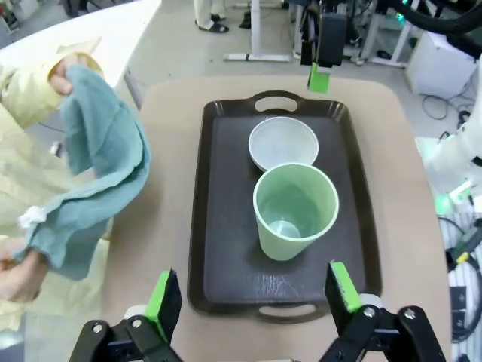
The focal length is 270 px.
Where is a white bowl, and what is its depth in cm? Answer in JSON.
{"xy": [284, 141], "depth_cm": 48.1}
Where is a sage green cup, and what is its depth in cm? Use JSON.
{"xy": [294, 210], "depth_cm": 38.0}
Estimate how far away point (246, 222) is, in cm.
43.4
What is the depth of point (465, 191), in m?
0.54
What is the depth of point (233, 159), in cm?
48.9
